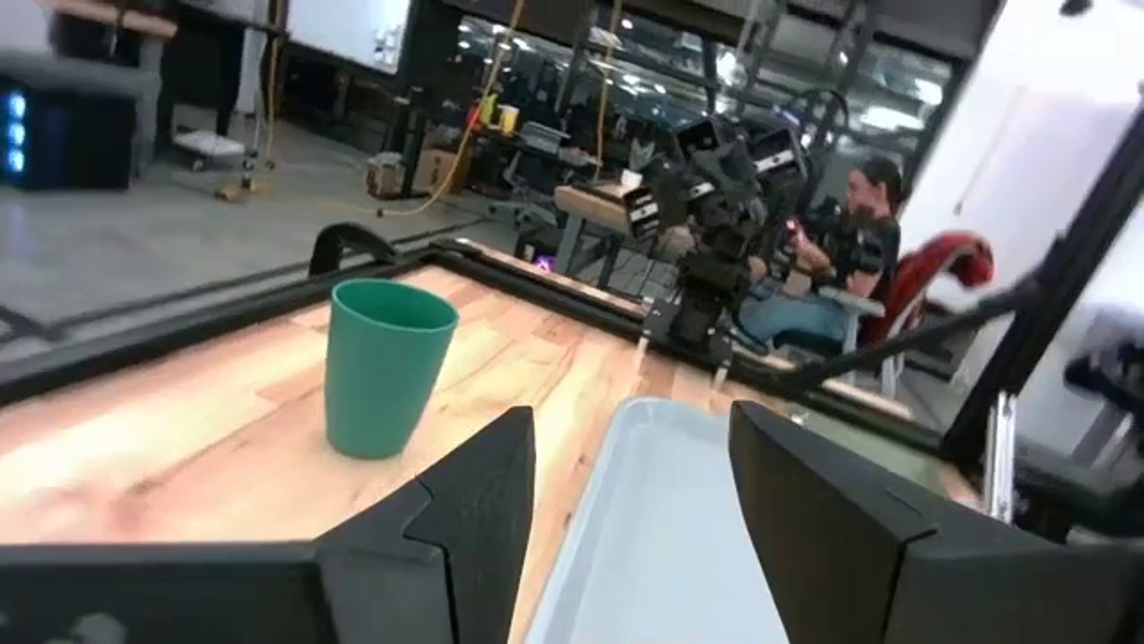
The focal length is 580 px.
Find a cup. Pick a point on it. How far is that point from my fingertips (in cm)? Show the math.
Where the fingertips would meet: at (631, 429), depth ≈ 11.0 cm
Cup: at (370, 399), depth ≈ 35.8 cm
Ahead = object depth - fingertip depth = 35.8 - 11.0 = 24.8 cm
Right of the fingertips ≈ -13.8 cm
Down from the fingertips ≈ 2.6 cm
Straight-line distance = √(ahead² + right² + down²) = √(24.8² + (-13.8)² + 2.6²) = 28.5 cm
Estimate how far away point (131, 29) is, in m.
3.077
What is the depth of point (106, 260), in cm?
241.1
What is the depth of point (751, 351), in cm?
83.6
